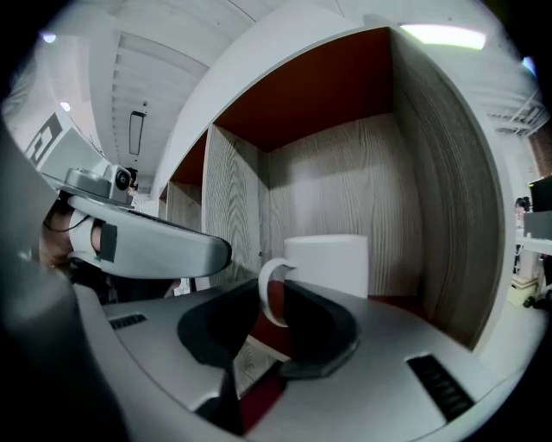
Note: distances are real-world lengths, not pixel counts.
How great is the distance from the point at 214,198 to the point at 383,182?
0.753 ft

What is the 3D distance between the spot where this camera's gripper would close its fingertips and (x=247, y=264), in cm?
10.4

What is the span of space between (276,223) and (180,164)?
0.27 metres

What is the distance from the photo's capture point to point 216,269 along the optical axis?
0.08 m

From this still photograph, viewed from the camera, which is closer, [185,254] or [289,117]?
[185,254]

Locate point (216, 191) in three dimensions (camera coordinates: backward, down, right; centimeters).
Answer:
(-16.9, -3.7, -8.0)

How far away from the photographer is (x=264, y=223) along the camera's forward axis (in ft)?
0.80

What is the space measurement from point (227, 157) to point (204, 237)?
0.15 metres

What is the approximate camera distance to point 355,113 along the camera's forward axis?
14.4 cm

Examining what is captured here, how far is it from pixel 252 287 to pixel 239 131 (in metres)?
0.22

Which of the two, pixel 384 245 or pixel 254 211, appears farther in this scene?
pixel 254 211

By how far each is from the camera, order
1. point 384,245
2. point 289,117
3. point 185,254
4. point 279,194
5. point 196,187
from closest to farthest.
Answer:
point 185,254
point 384,245
point 289,117
point 279,194
point 196,187

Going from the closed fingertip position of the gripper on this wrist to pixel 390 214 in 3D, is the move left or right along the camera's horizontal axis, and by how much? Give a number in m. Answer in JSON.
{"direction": "right", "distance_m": 0.158}

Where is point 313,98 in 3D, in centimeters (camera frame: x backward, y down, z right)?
(-12.9, -15.3, 4.9)

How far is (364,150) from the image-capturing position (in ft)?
0.51

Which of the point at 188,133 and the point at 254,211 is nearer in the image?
the point at 254,211

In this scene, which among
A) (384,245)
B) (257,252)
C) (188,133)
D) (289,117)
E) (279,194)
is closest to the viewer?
(384,245)

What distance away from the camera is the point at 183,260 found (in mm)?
65

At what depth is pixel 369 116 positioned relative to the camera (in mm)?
144

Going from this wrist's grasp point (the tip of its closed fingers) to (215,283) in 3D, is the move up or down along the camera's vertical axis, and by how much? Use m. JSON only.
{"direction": "down", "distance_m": 0.034}

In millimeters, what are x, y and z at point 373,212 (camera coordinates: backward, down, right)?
(-152, -7, 132)

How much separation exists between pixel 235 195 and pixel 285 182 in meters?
0.10

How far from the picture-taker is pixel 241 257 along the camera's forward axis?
19.3 cm

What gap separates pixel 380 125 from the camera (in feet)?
0.45

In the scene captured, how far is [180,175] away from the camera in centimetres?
32.4

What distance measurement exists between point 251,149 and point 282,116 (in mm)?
89

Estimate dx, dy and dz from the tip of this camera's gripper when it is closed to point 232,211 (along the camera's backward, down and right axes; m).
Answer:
(-0.082, -0.063, -0.056)
